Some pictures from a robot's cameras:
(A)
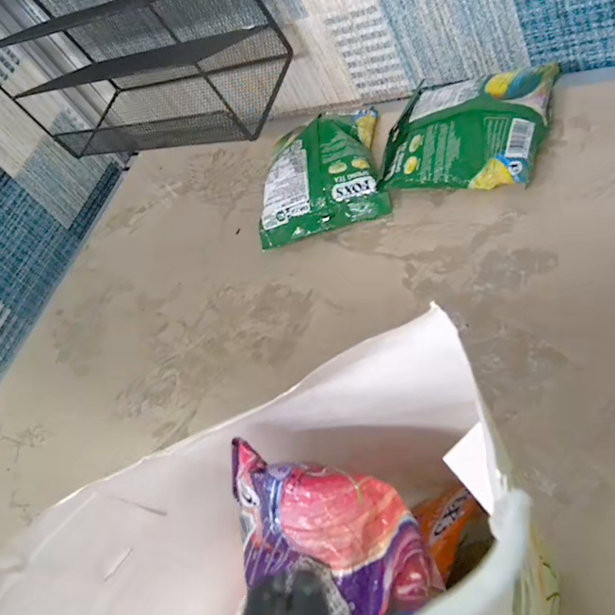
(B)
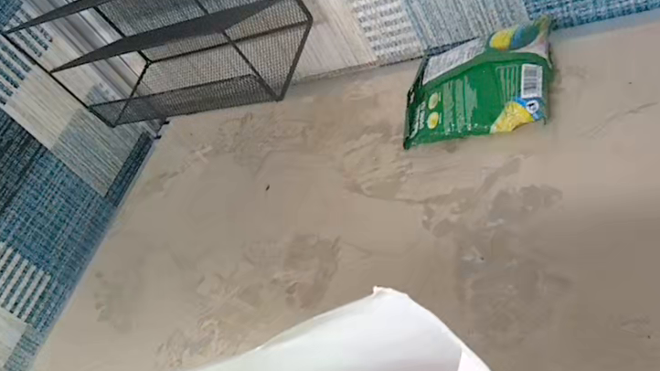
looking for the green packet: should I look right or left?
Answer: right
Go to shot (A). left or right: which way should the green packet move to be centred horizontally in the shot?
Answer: left
